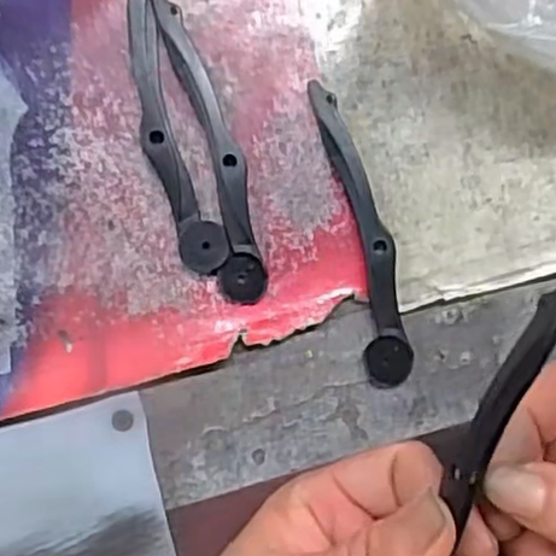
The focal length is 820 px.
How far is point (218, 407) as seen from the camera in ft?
1.01

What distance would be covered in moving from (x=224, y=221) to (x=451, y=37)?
0.11 m

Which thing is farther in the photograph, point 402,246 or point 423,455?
point 402,246

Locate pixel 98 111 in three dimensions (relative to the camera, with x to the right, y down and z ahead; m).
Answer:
(-0.064, -0.060, 0.303)

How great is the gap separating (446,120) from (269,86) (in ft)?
0.22

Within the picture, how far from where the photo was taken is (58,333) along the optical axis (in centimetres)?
30.3

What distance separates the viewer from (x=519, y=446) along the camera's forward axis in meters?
0.24

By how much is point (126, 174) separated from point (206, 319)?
60mm

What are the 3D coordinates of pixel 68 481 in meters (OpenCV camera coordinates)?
(-0.076, 0.074, 0.298)

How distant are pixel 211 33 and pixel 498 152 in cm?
11.5

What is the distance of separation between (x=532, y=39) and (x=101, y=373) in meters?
0.19

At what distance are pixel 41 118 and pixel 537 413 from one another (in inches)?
7.84

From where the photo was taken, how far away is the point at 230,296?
30.2 cm

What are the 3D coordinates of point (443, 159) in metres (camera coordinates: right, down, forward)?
(0.062, -0.044, 0.306)

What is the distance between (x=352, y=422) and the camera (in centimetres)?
30.7

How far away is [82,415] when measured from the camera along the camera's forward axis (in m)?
0.30

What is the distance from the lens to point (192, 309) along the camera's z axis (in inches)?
11.97

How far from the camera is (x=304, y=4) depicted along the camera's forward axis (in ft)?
1.00

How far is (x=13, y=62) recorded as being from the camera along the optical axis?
30.1 cm
